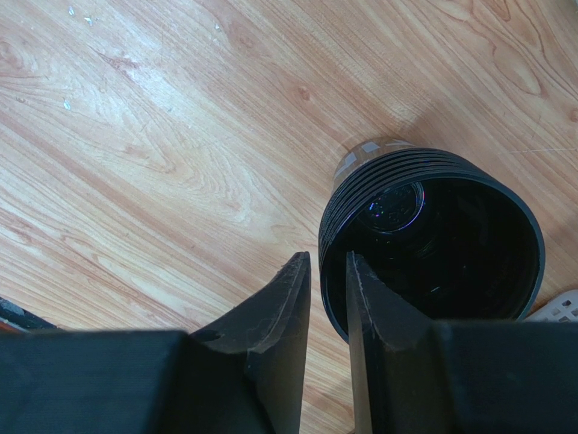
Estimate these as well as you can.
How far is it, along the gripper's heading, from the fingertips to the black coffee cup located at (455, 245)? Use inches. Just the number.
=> 1.7
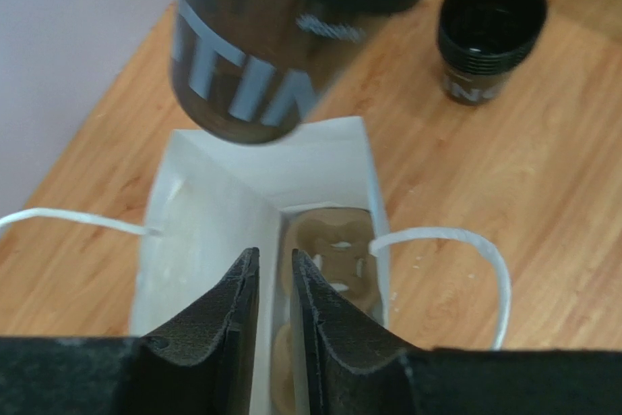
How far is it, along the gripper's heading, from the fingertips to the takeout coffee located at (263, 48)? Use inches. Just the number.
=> 1.7
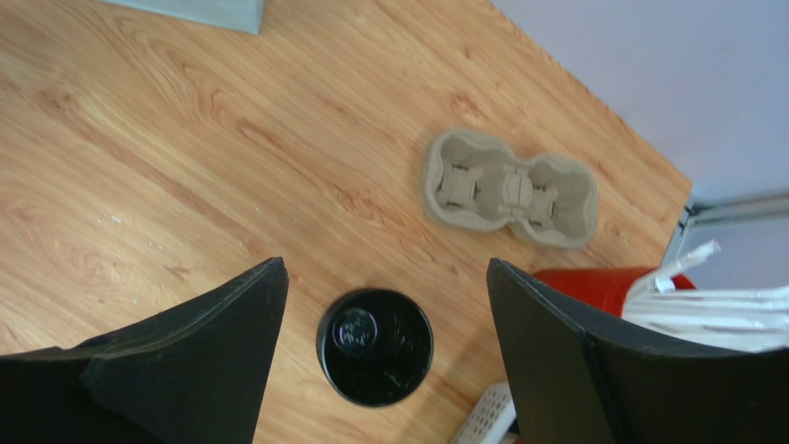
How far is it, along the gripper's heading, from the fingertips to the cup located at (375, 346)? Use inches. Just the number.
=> 2.7
